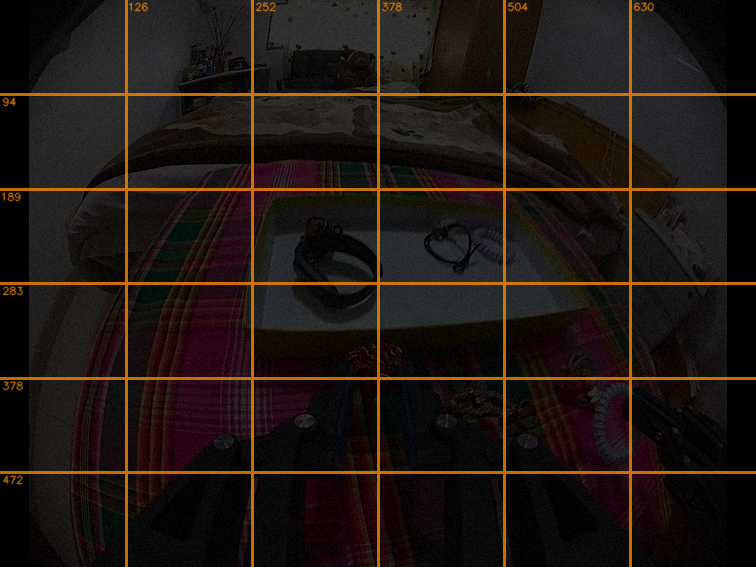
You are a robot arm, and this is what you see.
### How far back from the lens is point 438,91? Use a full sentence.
The scene depth at point 438,91 is 169.9 cm.

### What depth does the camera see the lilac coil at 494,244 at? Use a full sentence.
In camera coordinates, the lilac coil at 494,244 has a depth of 27.6 cm.

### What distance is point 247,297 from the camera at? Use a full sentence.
From the viewpoint of this photo, point 247,297 is 14.6 cm away.

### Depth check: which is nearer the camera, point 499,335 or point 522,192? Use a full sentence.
Of point 499,335 and point 522,192, nearest the camera position is point 499,335.

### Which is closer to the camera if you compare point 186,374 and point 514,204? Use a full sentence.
Checking point 186,374 against point 514,204, the one with less depth is point 186,374.

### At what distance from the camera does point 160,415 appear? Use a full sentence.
Point 160,415 sits 11.5 cm from the camera.

